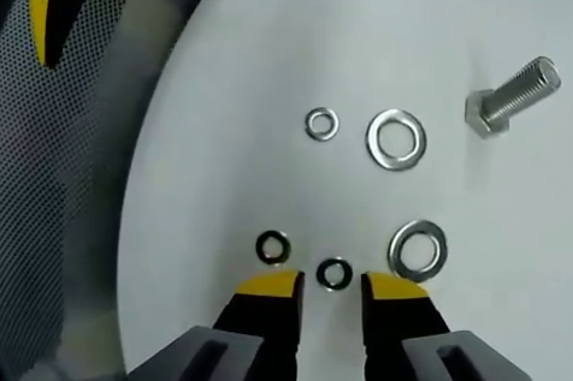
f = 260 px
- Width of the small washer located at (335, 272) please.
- 0.8 inches
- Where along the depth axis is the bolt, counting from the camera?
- 4.1 inches
